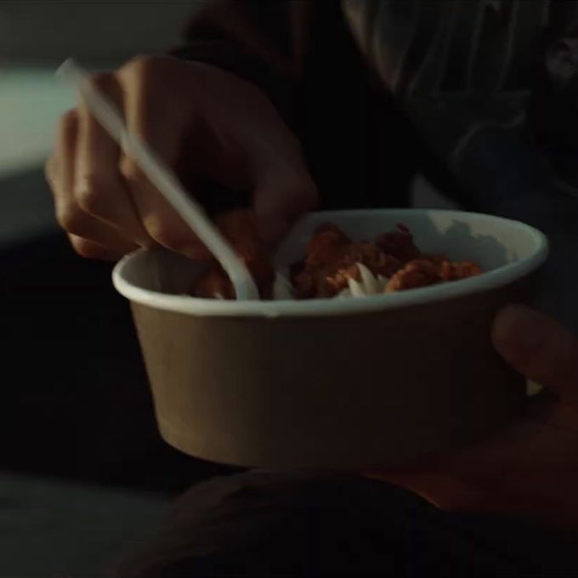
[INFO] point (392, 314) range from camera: 0.620 meters
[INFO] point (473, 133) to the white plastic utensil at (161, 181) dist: 0.280 meters
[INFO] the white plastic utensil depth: 0.652 meters
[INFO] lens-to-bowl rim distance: 0.613 meters
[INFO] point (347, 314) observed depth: 0.615 meters
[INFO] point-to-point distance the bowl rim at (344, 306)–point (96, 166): 0.122 meters
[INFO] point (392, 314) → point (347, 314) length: 0.016 meters
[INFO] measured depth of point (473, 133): 0.902 meters
